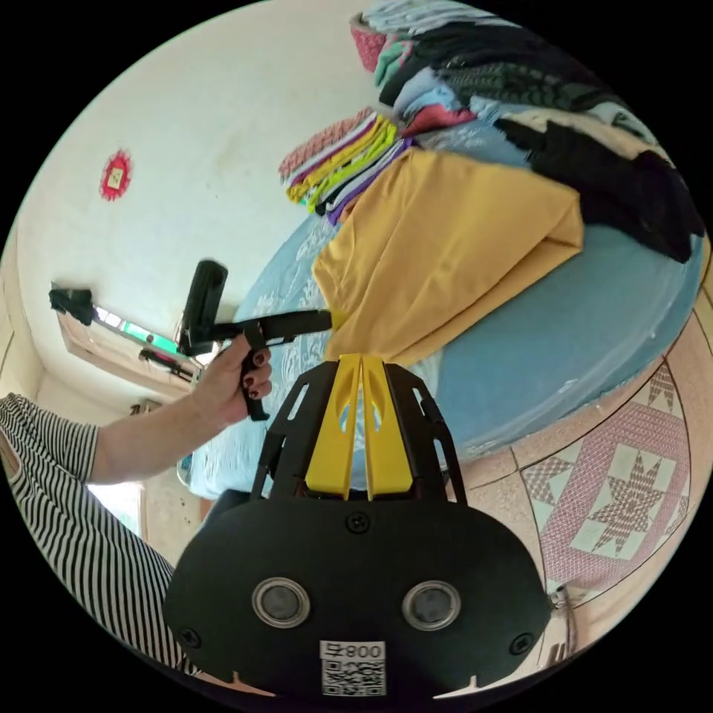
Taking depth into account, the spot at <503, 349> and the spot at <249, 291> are 1366 mm apart.
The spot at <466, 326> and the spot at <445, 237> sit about 122 mm from each other.
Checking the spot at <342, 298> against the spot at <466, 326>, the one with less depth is the spot at <466, 326>.
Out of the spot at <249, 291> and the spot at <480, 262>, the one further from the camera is the spot at <249, 291>.
